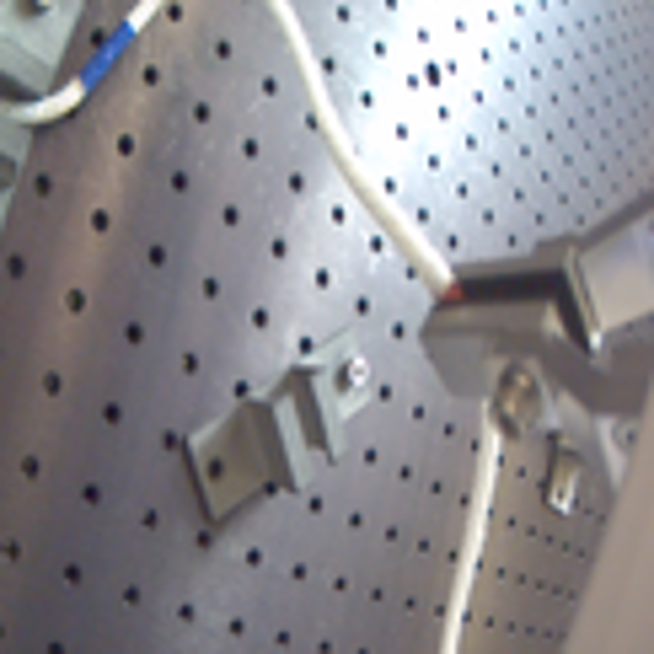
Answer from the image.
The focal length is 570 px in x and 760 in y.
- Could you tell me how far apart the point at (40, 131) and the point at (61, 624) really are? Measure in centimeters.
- ~13.9 cm.
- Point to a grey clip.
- (265, 447)
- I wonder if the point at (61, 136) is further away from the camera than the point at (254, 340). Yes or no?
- No.
